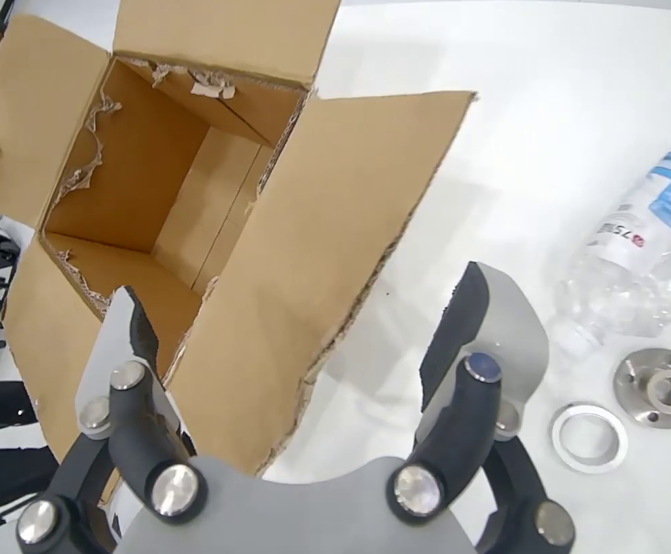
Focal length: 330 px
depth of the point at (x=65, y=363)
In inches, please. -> 10.8
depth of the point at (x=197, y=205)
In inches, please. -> 18.1
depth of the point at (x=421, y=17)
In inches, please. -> 13.8
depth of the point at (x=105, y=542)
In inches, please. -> 2.6
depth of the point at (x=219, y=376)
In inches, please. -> 7.6
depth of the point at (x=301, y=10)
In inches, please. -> 7.8
